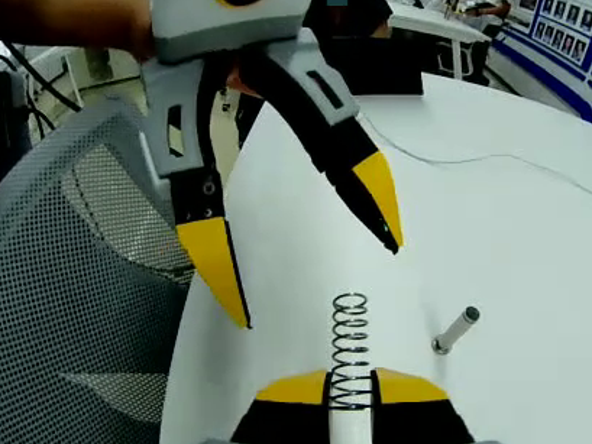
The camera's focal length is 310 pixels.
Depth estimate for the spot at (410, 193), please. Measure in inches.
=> Around 13.1 inches.
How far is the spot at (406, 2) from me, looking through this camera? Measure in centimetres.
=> Somewhere near 270.2 centimetres.
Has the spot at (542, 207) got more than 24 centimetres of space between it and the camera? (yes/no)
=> yes
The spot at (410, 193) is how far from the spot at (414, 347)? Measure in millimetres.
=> They're about 187 millimetres apart.
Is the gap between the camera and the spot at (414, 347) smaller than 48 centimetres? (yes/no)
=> yes
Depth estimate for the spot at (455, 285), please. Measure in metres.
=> It's roughly 0.245 metres from the lens.
